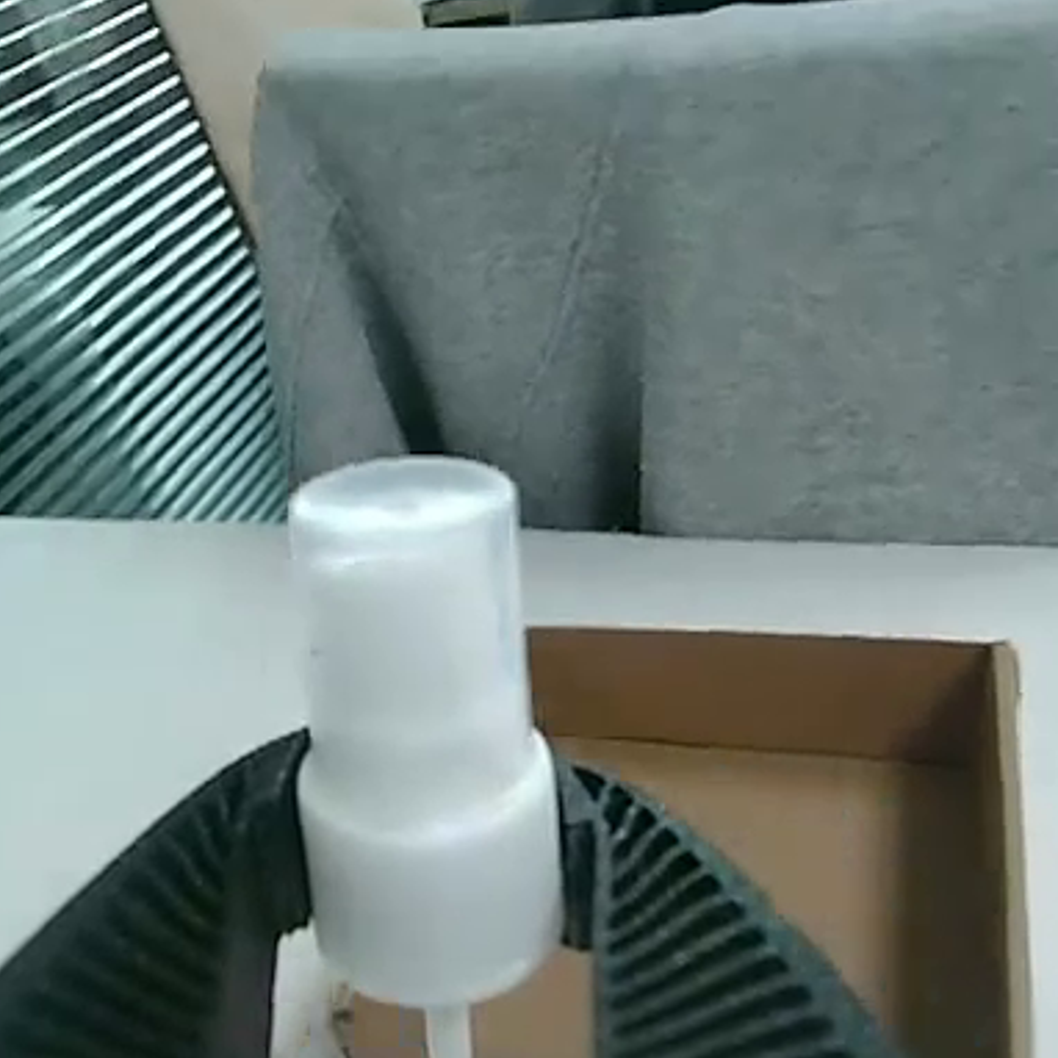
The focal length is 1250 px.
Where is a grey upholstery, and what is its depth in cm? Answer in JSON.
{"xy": [804, 272], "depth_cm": 45.3}
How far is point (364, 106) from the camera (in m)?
0.491
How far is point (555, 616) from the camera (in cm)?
49.4
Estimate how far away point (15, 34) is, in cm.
113.2
